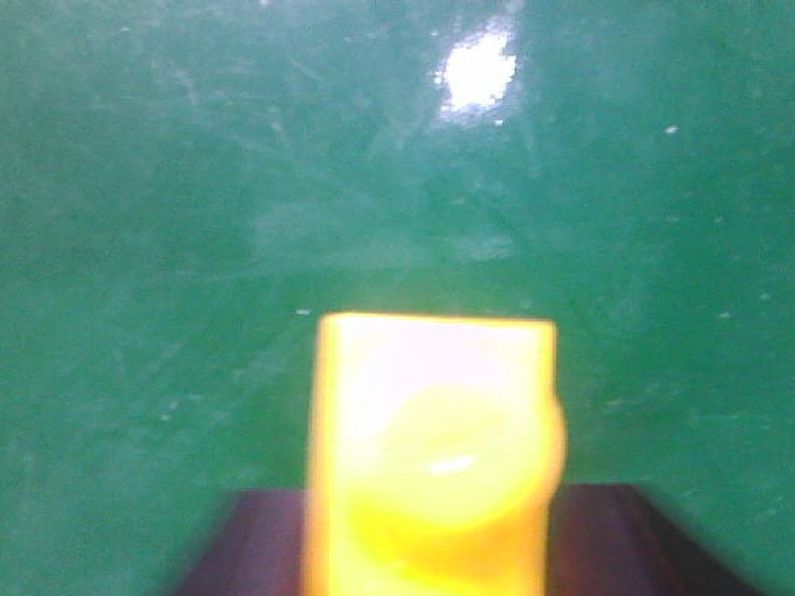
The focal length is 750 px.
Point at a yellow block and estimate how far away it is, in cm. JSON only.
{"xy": [439, 438], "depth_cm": 10.3}
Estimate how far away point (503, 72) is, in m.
0.16
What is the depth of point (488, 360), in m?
0.11
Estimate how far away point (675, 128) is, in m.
0.16
